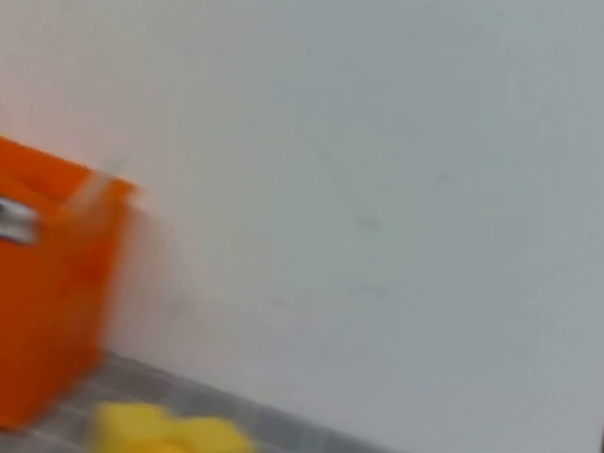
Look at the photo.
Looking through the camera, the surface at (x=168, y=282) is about 654 millimeters away.
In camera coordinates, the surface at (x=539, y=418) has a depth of 622 millimeters.
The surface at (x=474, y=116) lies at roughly 589 millimeters from the camera.
